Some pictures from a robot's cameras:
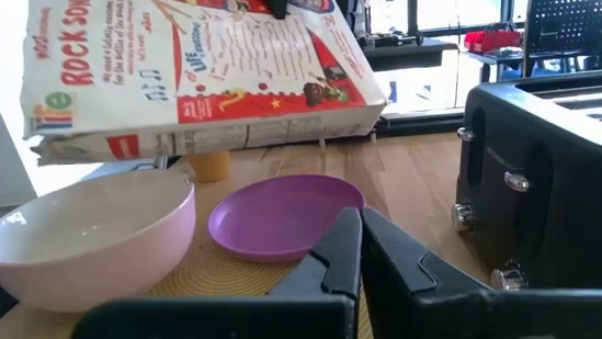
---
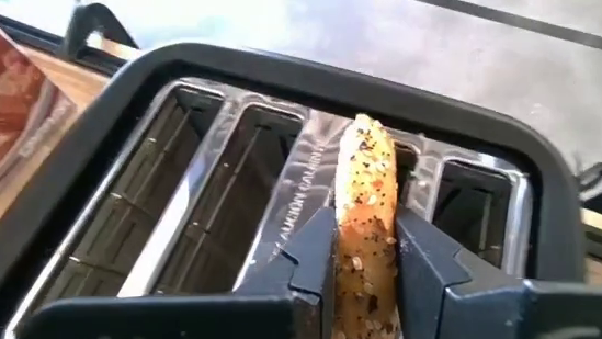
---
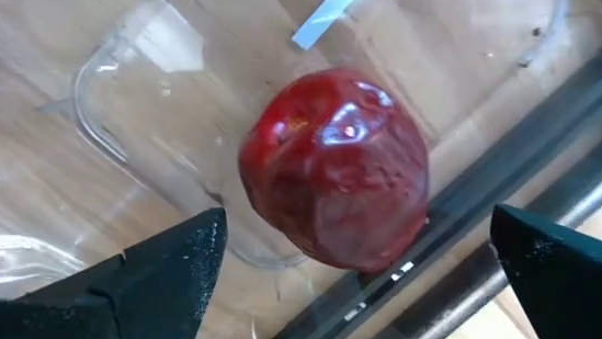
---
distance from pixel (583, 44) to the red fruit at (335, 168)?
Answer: Estimated: 7.1 inches.
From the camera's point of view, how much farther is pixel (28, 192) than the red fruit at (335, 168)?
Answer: Something like 2.2 inches.
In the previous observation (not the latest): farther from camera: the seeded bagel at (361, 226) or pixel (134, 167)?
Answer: pixel (134, 167)
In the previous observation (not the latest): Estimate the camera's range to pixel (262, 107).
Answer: About 7.4 inches from the camera.
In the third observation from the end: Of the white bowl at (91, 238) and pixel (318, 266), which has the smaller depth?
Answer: Pixel (318, 266).
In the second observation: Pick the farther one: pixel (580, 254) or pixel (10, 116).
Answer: Pixel (10, 116), by depth.
